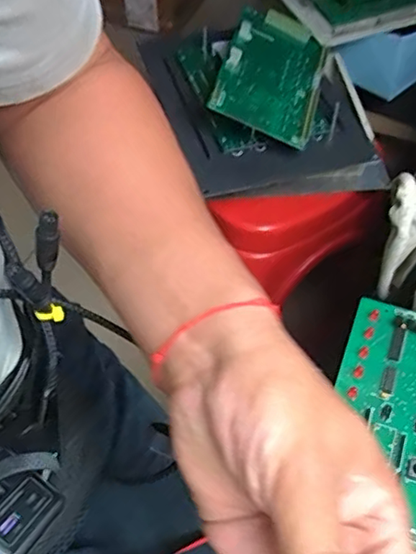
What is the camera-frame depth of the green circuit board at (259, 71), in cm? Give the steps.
Edges: (297, 21), (253, 131)
Real span parallel to the image plane ≈ 14.2 cm
Span in the image = √((297 - 253)² + (131 - 21)²) = 118 px
Focal length ≈ 560 px
Depth = focal length × real span / span in the image = 560 × 14.2 / 118 = 67.4 cm
